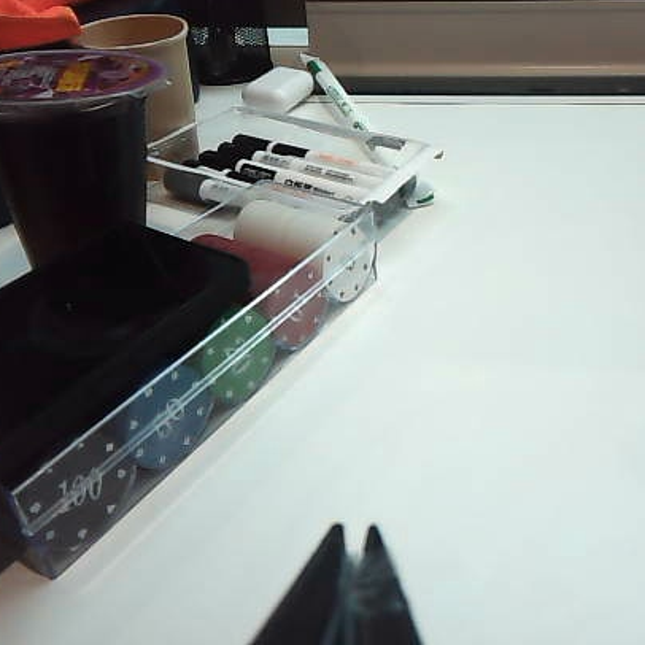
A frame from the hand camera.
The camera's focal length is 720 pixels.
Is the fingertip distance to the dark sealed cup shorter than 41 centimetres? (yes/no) Yes
